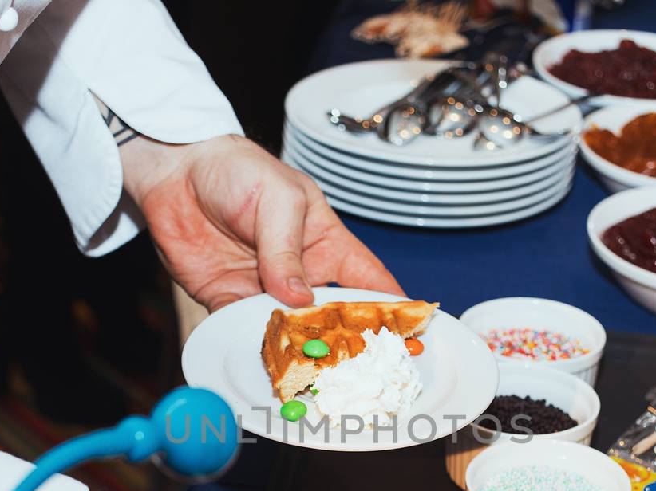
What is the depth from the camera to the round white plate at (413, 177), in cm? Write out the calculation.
Opposite edges: (287, 163), (574, 165)
Physical size parallel to the image plane ≈ 18.2 cm
Size in pixels = √((574 - 287)² + (165 - 163)²) = 287 px
Focal length ≈ 1900 px
Depth = focal length · physical size / size in pixels = 1900 · 18.2 / 287 = 120.5 cm
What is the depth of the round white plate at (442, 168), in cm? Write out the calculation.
Opposite edges: (282, 156), (575, 166)
Physical size parallel to the image plane ≈ 18.6 cm
Size in pixels = √((575 - 282)² + (166 - 156)²) = 293 px
Depth = focal length · physical size / size in pixels = 1900 · 18.6 / 293 = 120.6 cm
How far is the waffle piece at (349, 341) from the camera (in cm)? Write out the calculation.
Opposite edges: (271, 385), (435, 303)
Physical size parallel to the image plane ≈ 9.7 cm
Size in pixels = √((435 - 271)² + (385 - 303)²) = 183 px
Depth = focal length · physical size / size in pixels = 1900 · 9.7 / 183 = 100.7 cm
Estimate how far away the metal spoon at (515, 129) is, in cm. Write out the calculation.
Opposite edges: (473, 108), (594, 94)
Physical size parallel to the image plane ≈ 8.0 cm
Size in pixels = √((594 - 473)² + (108 - 94)²) = 122 px
Depth = focal length · physical size / size in pixels = 1900 · 8.0 / 122 = 124.6 cm
